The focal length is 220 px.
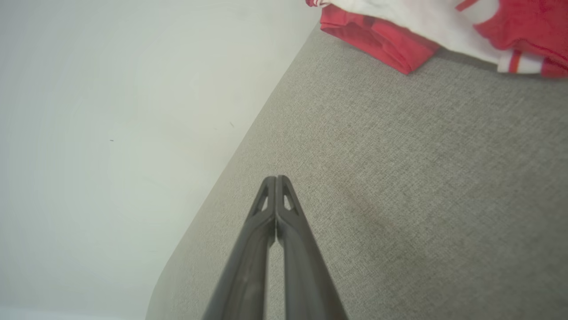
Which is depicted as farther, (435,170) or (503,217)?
(435,170)

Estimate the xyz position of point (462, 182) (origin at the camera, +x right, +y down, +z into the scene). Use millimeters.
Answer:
(99, 3, 119)

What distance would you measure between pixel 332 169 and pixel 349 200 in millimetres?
39

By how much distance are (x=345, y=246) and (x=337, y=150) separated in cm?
8.8

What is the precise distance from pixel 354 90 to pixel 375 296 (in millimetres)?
182

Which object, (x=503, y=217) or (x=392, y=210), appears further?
(x=392, y=210)

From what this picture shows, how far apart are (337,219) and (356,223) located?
0.02 meters

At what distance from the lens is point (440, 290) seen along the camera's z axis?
110 millimetres

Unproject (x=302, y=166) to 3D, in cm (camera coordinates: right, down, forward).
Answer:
(1.9, -1.1, 23.6)

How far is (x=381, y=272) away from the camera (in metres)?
0.14

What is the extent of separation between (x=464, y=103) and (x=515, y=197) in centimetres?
6.4

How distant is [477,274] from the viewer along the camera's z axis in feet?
0.33

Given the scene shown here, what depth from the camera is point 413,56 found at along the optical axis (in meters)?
0.16

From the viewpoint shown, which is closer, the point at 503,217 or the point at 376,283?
the point at 503,217

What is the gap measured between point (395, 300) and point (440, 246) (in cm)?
4.1

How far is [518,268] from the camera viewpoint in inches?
3.55

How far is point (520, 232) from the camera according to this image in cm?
9.4

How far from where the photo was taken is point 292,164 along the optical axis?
9.86 inches

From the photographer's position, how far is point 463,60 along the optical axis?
0.467 ft

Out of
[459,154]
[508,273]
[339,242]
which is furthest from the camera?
[339,242]

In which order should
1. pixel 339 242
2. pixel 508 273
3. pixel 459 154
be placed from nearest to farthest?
pixel 508 273, pixel 459 154, pixel 339 242

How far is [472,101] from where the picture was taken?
0.13 m

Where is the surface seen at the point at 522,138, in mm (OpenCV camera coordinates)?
(120, -19, 105)
